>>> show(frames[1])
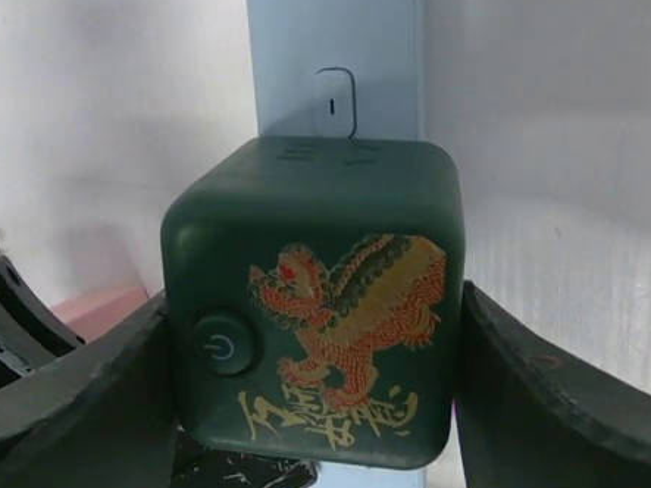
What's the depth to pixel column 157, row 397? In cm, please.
12.0 centimetres

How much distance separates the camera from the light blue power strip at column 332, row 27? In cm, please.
15.6 centimetres

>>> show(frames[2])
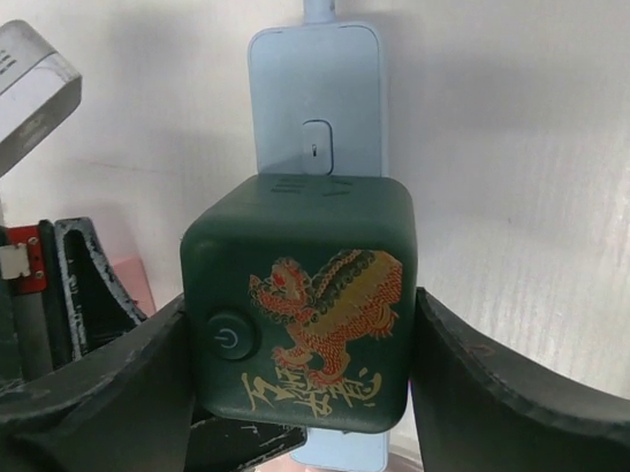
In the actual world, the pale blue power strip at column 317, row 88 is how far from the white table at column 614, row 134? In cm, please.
9.6 centimetres

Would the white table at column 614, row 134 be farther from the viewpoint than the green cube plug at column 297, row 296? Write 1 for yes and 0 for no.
1

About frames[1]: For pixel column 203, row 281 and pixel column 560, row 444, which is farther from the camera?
pixel column 203, row 281

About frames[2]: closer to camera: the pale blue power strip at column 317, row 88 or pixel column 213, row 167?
the pale blue power strip at column 317, row 88

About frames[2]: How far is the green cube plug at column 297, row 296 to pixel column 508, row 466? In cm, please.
5.4 centimetres

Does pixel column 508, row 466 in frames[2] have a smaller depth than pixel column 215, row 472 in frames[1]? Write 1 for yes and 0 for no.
1

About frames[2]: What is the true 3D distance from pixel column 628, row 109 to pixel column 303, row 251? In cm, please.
11.9 centimetres

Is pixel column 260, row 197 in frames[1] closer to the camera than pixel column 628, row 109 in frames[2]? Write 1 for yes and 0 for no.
1

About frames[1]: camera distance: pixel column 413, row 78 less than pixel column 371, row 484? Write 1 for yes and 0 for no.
1

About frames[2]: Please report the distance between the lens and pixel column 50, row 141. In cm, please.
28.0 centimetres

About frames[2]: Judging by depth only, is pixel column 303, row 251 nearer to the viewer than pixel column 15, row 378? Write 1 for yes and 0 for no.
1

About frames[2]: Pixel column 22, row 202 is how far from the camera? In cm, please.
30.4 centimetres

